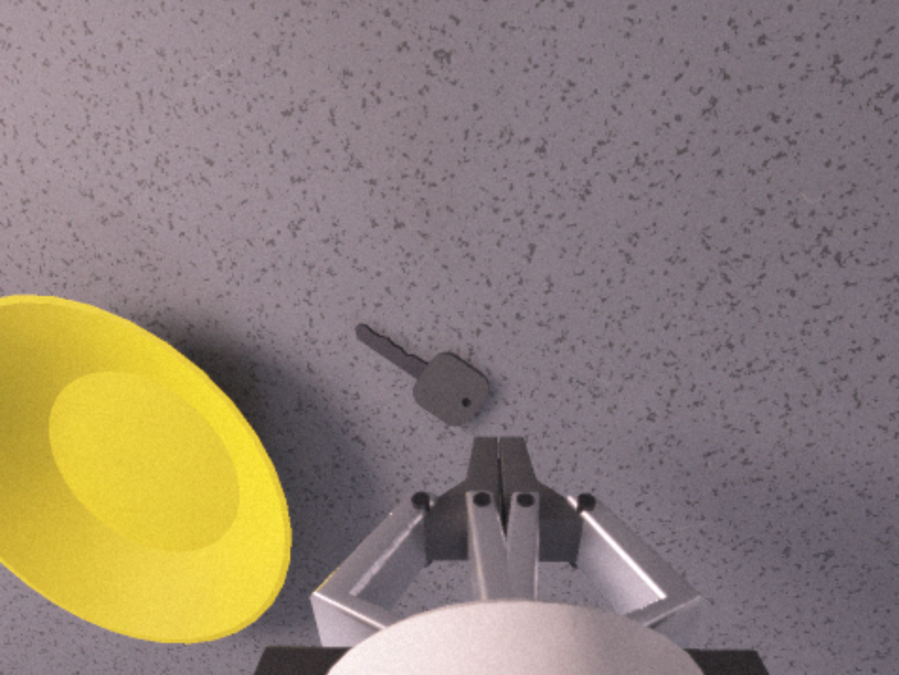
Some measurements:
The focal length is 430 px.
Question: Please report the left/right offset of the plate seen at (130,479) from the gripper. Tell me briefly.
Answer: Approximately 17.9 centimeters to the left.

Question: Distance of the key from the gripper fingertips? Tell me briefly.
Answer: 4.8 centimeters in a straight line.

Question: Compute the distance along the gripper's forward axis from the finger tips to the plate. Tell me briefly.
Answer: The plate is 5.5 centimeters ahead.

